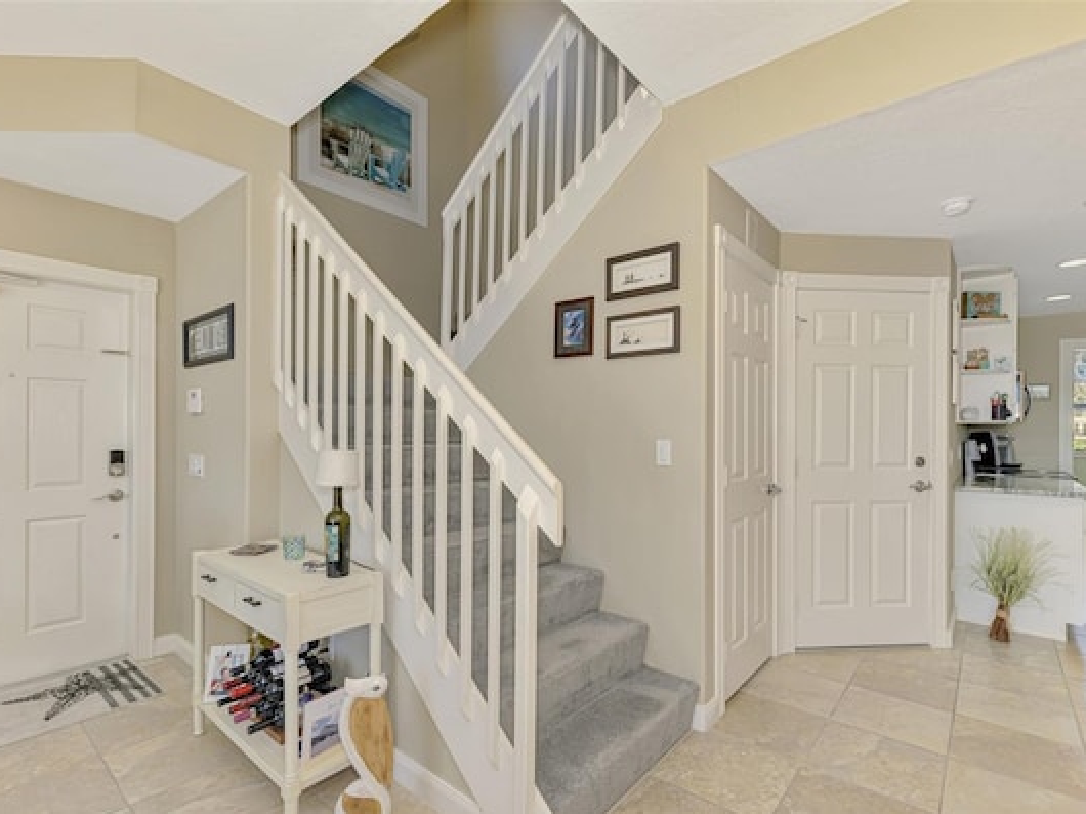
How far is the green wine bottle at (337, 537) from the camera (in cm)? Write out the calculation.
Endpoints: (337, 486), (337, 578)
Physical size ≈ 31.3 cm
Apparent size = 578 - 486 = 92 px
Focal length ≈ 570 px
Distance = focal length * physical size / apparent size = 570 * 31.3 / 92 = 193.9 cm
